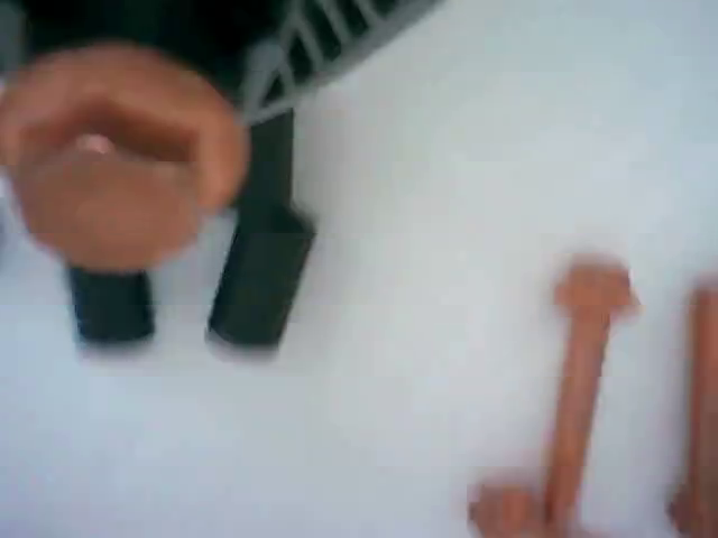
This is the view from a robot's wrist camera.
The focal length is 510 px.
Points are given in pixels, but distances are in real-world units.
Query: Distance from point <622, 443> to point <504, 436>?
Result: 54 mm
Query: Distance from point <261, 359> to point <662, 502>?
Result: 196 mm
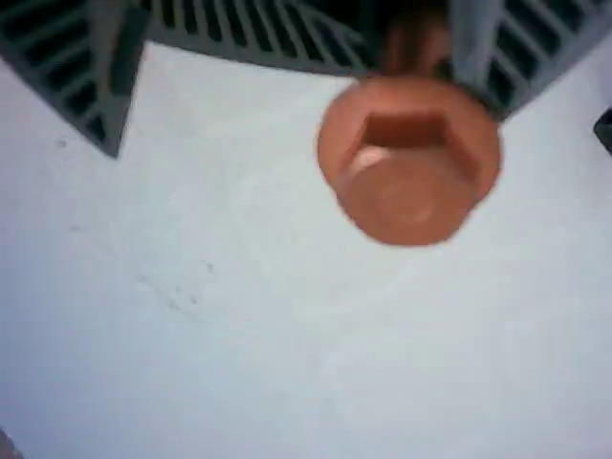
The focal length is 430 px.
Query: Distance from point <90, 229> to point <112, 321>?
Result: 50 mm
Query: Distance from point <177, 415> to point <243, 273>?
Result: 79 mm
